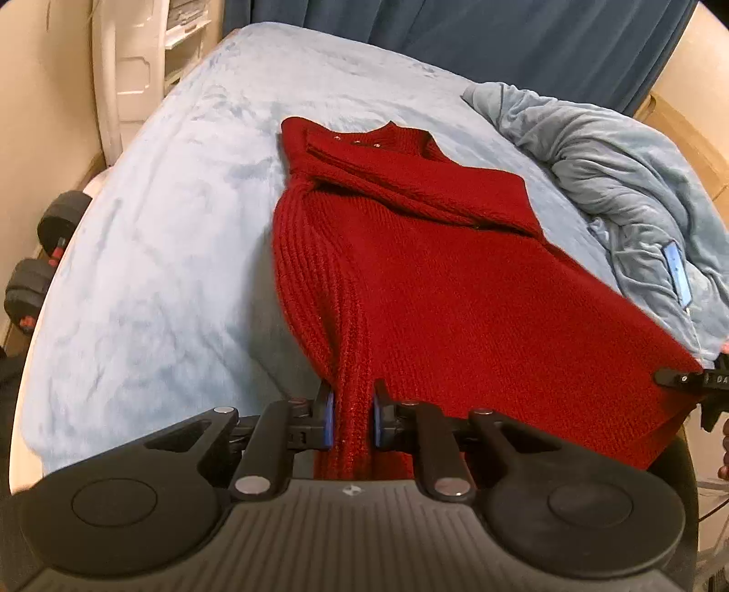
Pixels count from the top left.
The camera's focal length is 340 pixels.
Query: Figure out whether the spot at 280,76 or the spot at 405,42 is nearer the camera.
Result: Closer: the spot at 280,76
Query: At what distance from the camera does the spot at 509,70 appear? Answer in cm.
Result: It's roughly 112.7 cm from the lens.
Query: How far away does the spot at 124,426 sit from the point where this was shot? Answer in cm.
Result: It's about 21.3 cm away.
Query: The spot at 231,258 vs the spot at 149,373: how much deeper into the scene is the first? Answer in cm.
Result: Depth difference is 9.4 cm.
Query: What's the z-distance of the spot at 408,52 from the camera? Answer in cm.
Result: It's 112.4 cm away.
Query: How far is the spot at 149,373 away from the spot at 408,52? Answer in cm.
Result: My estimate is 147.0 cm.
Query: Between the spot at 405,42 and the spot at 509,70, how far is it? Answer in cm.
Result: Best guess: 48.2 cm.
